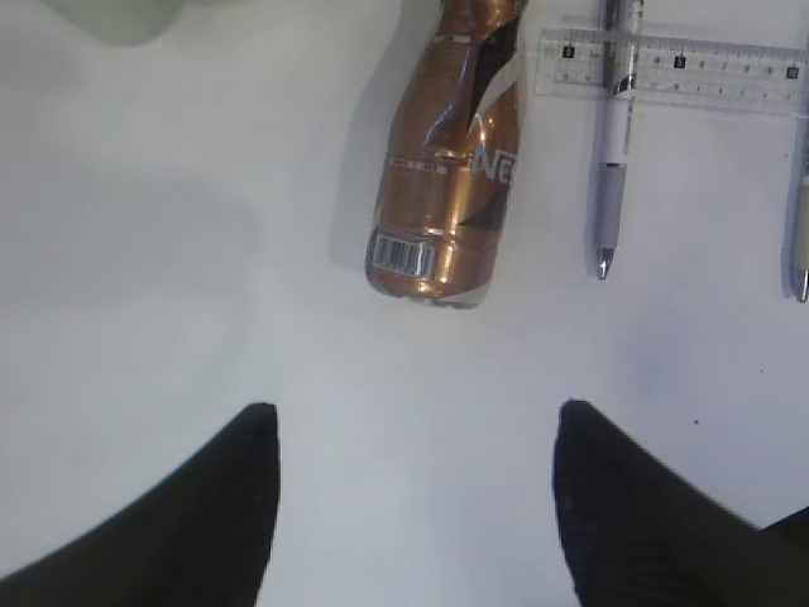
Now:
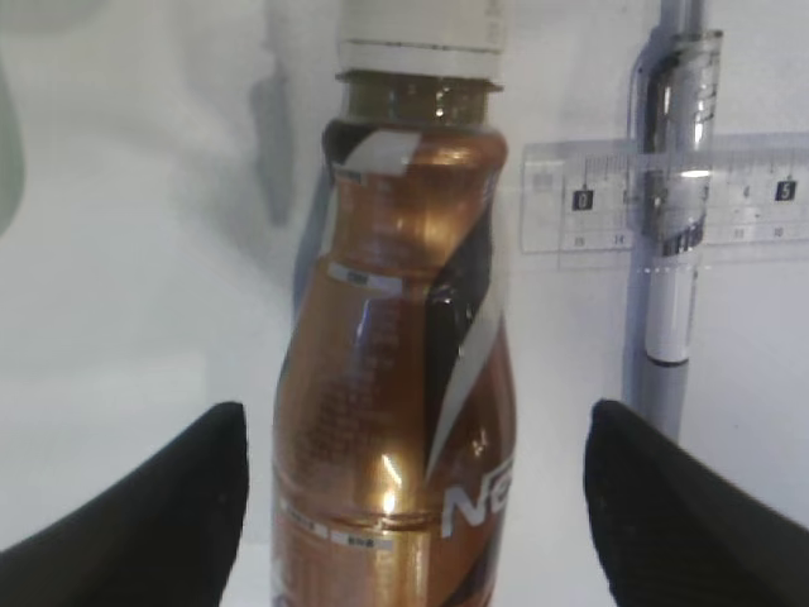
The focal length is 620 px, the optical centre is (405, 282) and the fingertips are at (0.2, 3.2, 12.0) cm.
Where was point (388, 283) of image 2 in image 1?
[462, 39]
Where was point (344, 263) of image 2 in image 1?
[443, 34]
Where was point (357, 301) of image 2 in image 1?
[446, 48]
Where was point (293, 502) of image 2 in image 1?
[397, 156]
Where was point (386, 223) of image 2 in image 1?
[465, 10]
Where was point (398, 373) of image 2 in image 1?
[461, 79]
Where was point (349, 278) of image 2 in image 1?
[444, 39]
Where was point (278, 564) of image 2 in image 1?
[380, 207]
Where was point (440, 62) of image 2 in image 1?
out of view
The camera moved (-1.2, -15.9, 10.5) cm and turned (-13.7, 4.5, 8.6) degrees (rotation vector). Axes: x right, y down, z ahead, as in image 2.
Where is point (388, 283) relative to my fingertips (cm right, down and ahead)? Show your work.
Match in image 1: (462, 39)
Lens distortion: small
Without the rotation = (462, 39) rotated by (13.7, -4.5, -8.6) degrees = (363, -156)
Parallax in y = -156 - 283 = -439 px
Pixels from centre = -156 - 282 = -438 px
Depth = (focal length * move down - pixels from centre * move ahead) / parallax = (620 * (-15.9) - (-438) * 10.5) / (-439) = (-9858 - (-4599)) / (-439) = -5259 / (-439) = 12.0 cm
Right of the camera = (x - centre x) * depth / focal length = (388 - 405) * 12.0 / 620 = -0.3 cm
Down from the camera = (y - centre y) * depth / focal length = (283 - 282) * 12.0 / 620 = 0.0 cm
From the fingertips = (right, down, depth) - fingertips = (-0.3, 0.0, 12.0) - (0.2, 3.2, 12.0) = (-0.5, -3.2, 0.0) cm
Would the fingertips close on that exact spot? no
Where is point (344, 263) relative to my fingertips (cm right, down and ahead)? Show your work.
Match in image 1: (443, 34)
Lens distortion: small
Without the rotation = (443, 34) rotated by (13.7, -4.5, -8.6) degrees = (341, -160)
Parallax in y = -160 - 263 = -423 px
Pixels from centre = -160 - 282 = -442 px
Depth = (focal length * move down - pixels from centre * move ahead) / parallax = (620 * (-15.9) - (-442) * 10.5) / (-423) = (-9858 - (-4641)) / (-423) = -5217 / (-423) = 12.3 cm
Right of the camera = (x - centre x) * depth / focal length = (344 - 405) * 12.3 / 620 = -1.2 cm
Down from the camera = (y - centre y) * depth / focal length = (263 - 282) * 12.3 / 620 = -0.4 cm
From the fingertips = (right, down, depth) - fingertips = (-1.2, -0.4, 12.3) - (0.2, 3.2, 12.0) = (-1.4, -3.6, 0.3) cm
Would the fingertips close on that exact spot? no
